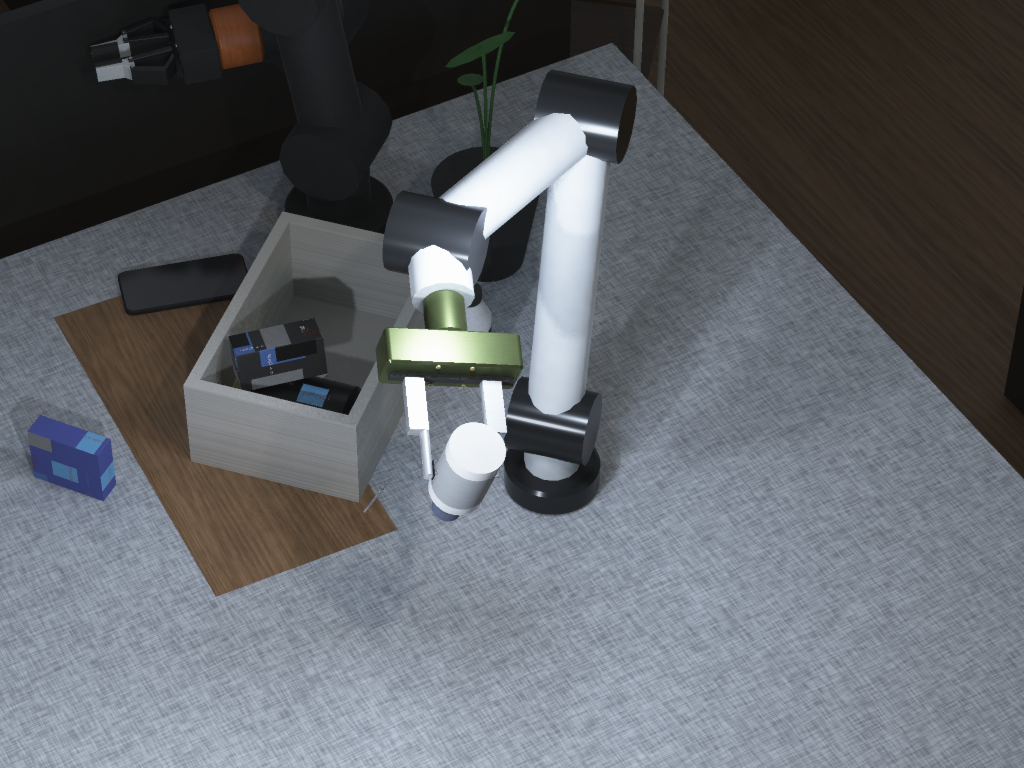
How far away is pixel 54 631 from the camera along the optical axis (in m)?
3.104

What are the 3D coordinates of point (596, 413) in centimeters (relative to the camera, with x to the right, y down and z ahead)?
(9.2, 3.2, 319.1)

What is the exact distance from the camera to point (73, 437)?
3203mm

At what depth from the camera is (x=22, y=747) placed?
2995 millimetres

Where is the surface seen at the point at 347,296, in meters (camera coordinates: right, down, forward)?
(-0.193, -0.103, 3.441)

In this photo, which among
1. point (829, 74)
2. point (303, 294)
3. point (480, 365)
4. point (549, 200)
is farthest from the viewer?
point (829, 74)

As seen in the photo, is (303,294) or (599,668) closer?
(599,668)

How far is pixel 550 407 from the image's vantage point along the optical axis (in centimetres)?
315.2

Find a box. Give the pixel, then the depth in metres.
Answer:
(72, 457), 3.206 metres

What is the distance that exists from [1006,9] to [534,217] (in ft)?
6.217

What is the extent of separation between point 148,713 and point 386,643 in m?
0.261

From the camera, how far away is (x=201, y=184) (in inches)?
148.85

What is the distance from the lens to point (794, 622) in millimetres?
3122

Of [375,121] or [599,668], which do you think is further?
[375,121]

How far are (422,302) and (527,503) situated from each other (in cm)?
40.6

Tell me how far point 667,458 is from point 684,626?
0.246 metres

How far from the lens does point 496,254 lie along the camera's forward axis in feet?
11.326

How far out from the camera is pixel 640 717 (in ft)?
9.939
